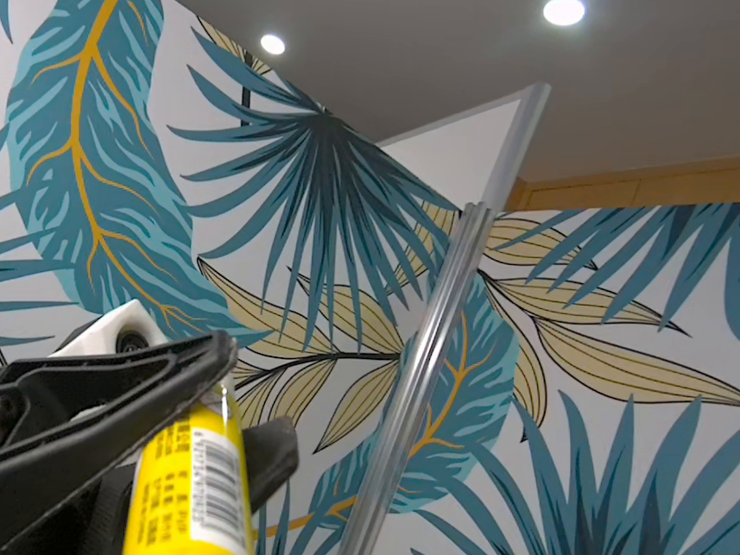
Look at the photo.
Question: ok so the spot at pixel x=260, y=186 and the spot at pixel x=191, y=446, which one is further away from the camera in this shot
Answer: the spot at pixel x=260, y=186

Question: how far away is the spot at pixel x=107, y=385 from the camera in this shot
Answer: ~14.2 centimeters

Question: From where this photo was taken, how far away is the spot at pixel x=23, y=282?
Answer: ~56.7 centimeters

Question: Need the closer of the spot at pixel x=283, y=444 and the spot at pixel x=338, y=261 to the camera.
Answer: the spot at pixel x=283, y=444

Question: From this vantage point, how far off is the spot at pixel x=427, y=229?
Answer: ~91.6 centimeters

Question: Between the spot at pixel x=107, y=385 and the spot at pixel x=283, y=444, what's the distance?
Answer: ~4.9 centimeters

